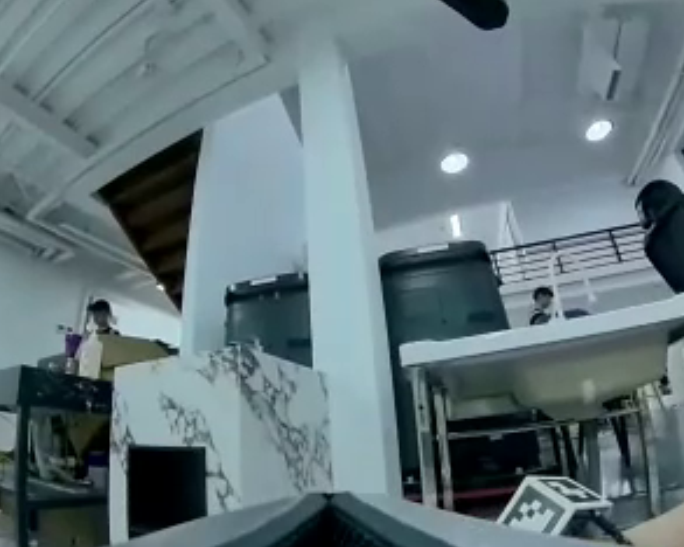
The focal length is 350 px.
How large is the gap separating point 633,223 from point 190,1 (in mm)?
8458

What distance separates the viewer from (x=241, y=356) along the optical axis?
0.71 metres

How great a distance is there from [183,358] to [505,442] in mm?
1170

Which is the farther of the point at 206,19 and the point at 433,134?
the point at 433,134

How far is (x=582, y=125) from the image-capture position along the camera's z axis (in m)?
5.81

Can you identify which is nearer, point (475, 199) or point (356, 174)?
point (356, 174)

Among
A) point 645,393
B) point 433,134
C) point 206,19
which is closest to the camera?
point 645,393

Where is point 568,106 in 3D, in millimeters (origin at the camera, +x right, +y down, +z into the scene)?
(3960, -3010, 5484)

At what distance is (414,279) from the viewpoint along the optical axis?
1482 millimetres

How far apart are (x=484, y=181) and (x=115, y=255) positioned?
6.85 meters

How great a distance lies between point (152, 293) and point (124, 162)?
2.78 metres

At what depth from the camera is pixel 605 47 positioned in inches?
170.32

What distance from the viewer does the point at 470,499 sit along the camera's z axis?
1020 mm

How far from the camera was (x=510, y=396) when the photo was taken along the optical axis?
3.405ft

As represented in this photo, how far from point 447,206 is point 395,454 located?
7.47 metres

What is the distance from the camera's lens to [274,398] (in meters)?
0.78

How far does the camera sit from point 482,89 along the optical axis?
206.55 inches

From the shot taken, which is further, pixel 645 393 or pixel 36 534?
pixel 36 534

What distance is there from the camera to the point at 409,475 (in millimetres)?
1136

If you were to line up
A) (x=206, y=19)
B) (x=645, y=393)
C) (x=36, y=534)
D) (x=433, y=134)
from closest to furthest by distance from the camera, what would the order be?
(x=645, y=393)
(x=36, y=534)
(x=206, y=19)
(x=433, y=134)

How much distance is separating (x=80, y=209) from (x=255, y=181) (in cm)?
197.5

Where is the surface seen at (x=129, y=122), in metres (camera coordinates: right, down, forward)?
(-1.595, -1.196, 2.376)

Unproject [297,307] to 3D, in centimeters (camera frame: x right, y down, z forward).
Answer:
(-20.0, 15.1, 157.5)
